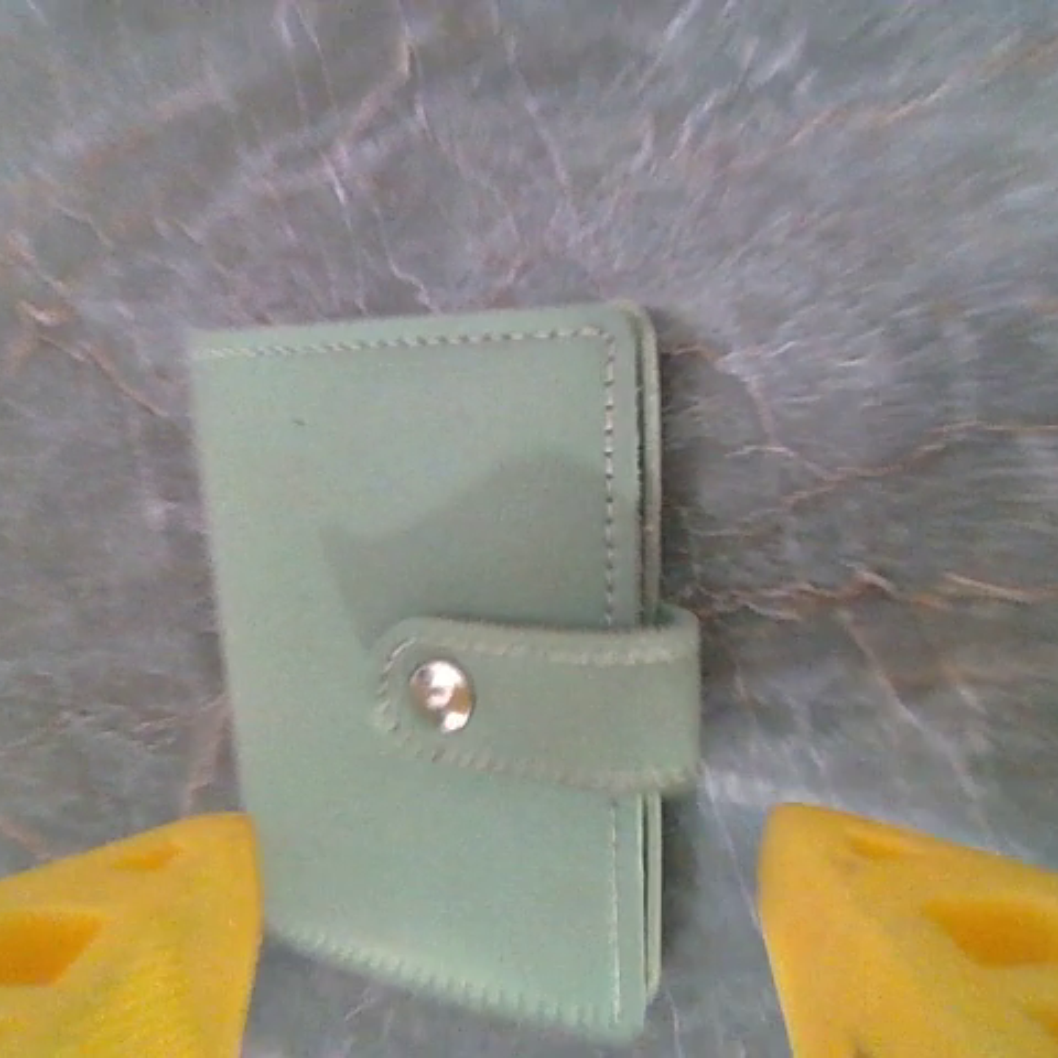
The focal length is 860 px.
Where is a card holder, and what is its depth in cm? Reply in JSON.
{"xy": [461, 671], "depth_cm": 11.5}
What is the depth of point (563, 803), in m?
0.119
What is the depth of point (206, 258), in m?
0.157
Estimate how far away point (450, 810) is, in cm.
12.7
